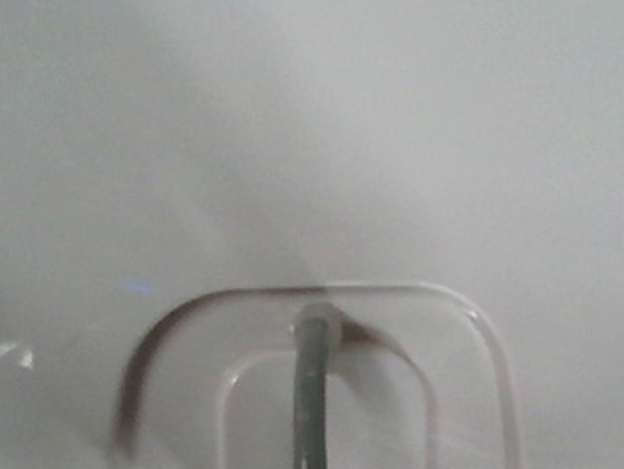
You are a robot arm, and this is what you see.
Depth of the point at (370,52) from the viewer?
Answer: About 17.7 centimetres.
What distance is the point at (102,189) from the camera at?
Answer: The point at (102,189) sits about 17.1 centimetres away.
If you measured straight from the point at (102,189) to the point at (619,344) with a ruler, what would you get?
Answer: My estimate is 12.5 centimetres.
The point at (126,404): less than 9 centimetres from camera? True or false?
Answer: false
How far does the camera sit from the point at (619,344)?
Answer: Close to 18.2 centimetres.
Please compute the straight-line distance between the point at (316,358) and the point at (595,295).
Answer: ~7.0 centimetres
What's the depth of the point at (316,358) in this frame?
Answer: 16.6 centimetres, roughly.
